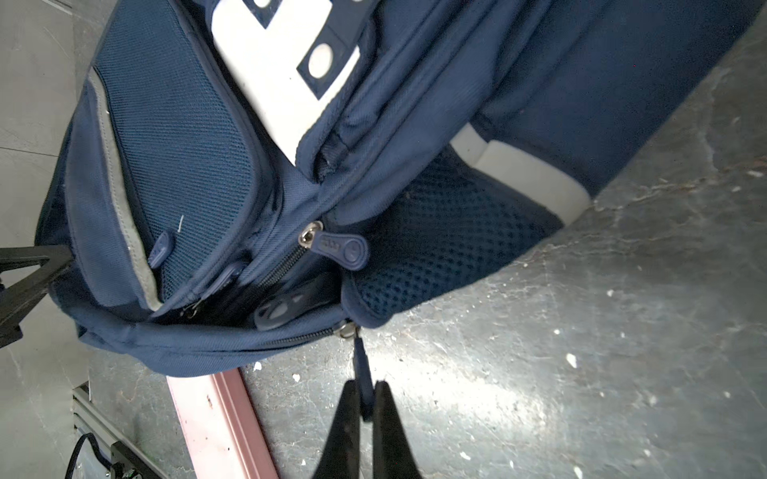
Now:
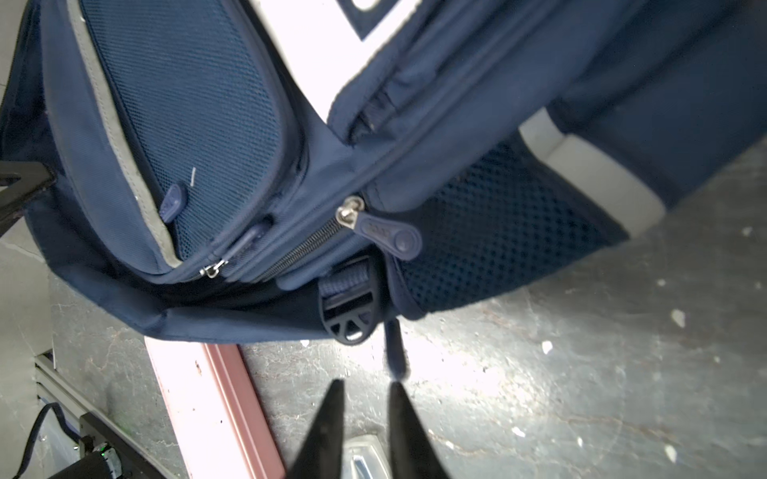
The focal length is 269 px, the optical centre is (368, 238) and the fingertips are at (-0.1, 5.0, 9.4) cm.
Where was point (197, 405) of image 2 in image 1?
[209, 434]
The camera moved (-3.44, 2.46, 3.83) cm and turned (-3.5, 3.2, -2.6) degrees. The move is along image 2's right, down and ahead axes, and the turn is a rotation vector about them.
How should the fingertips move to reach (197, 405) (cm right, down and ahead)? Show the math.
Same point in image 1: (209, 434)
Lens distortion: small
With the camera's turn undone = (209, 434) rotated by (3.5, -3.2, 2.6) degrees = (187, 409)
Shift in x = 187 - 197 = -10 px
Pixels from centre = 187 - 368 = -181 px
Depth = (focal length * move right - pixels from centre * move ahead) / shift = (269 * (-3.44) - (-181) * 3.83) / (-10) = (-925.36 - (-693.23)) / (-10) = -232.13 / (-10) = 23.2 cm
Right of the camera: about -14.8 cm
Down from the camera: about 13.5 cm
Offset = (right, down, depth) - fingertips = (-14.8, 13.5, 23.2) - (-0.1, 5.0, 9.4) = (-14.7, 8.5, 13.8) cm
Between the fingers? no
